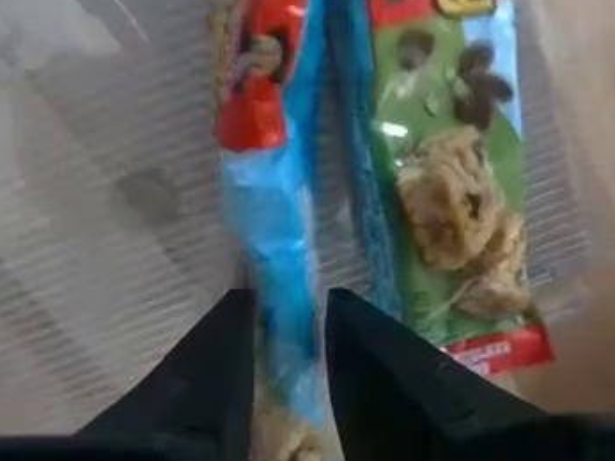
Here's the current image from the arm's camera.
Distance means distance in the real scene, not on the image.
### Tell me the distance between the spot at (536, 55) and the spot at (16, 291). No need to be exact.
approximately 152 millimetres

### the depth at the spot at (374, 121)? No need to be exact.
approximately 107 millimetres

### Need depth of the bar at (266, 174) from the camera. No need to be exact.
approximately 92 millimetres

### Find the distance between the spot at (213, 206) and the camera. No need to be exact.
approximately 153 millimetres

### Which is further off, the spot at (475, 206) or the spot at (80, 330)?
the spot at (80, 330)

### Has the spot at (536, 55) got more than 230 millimetres of space between it and the camera?
no

### Estimate how far the bar at (266, 174) lies from the spot at (213, 206) in the physical scene. No need to be exact.
approximately 64 millimetres

### Estimate the distance from the camera to the spot at (16, 291). No need to be exact.
approximately 156 millimetres

